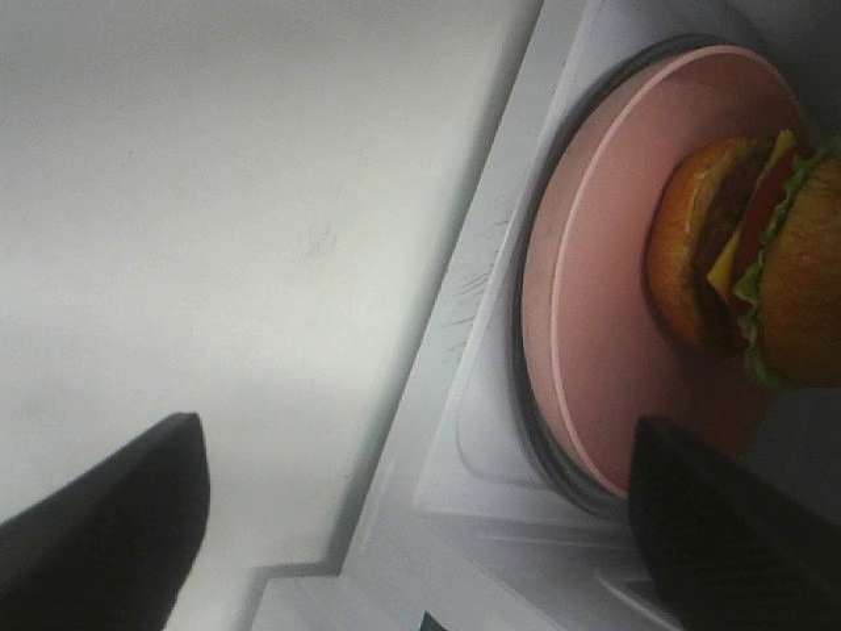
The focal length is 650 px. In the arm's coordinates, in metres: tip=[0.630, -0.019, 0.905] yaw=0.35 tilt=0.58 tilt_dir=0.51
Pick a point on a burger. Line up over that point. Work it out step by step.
Burger: pixel (743, 259)
Where the gripper would land: (184, 277)
Offset right in the picture ~ 0.202 m
Offset up in the picture ~ 0.002 m
Picture right, in the arm's axes = (cos(yaw), sin(yaw)) = (cos(0.35), sin(0.35)) = (0.939, 0.343)
Picture up, in the arm's axes = (-sin(yaw), cos(yaw)) = (-0.343, 0.939)
Move = offset right * picture right + offset up * picture up = 0.202 * (0.939, 0.343) + 0.002 * (-0.343, 0.939) = (0.189, 0.071) m
Target = tip + move = (0.630, -0.019) + (0.189, 0.071) = (0.819, 0.052) m
Length of the move = sqrt(0.189**2 + 0.071**2) = 0.202 m
Lined up already (within 0.02 m)? 0.202 >= 0.02, so no
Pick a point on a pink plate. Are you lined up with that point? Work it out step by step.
Pink plate: pixel (606, 367)
Where the gripper would land: (184, 277)
Offset right in the picture ~ 0.177 m
Offset up in the picture ~ -0.056 m
Picture right, in the arm's axes = (cos(yaw), sin(yaw)) = (cos(0.35), sin(0.35)) = (0.939, 0.343)
Picture up, in the arm's axes = (-sin(yaw), cos(yaw)) = (-0.343, 0.939)
Move = offset right * picture right + offset up * picture up = 0.177 * (0.939, 0.343) + (-0.056) * (-0.343, 0.939) = (0.185, 0.008) m
Target = tip + move = (0.630, -0.019) + (0.185, 0.008) = (0.815, -0.011) m
Length of the move = sqrt(0.185**2 + 0.008**2) = 0.185 m
Lined up (within 0.02 m)? 0.185 >= 0.02, so no
